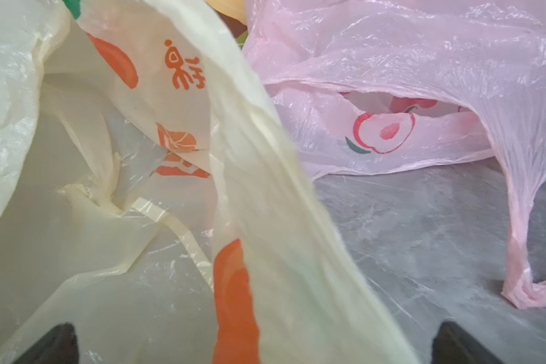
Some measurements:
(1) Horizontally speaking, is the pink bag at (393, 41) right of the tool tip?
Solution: Yes.
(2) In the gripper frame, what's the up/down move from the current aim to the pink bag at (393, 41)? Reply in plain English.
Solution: Offset is 1.5 centimeters up.
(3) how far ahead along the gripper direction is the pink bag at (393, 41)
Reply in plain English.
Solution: 27.5 centimeters or so.
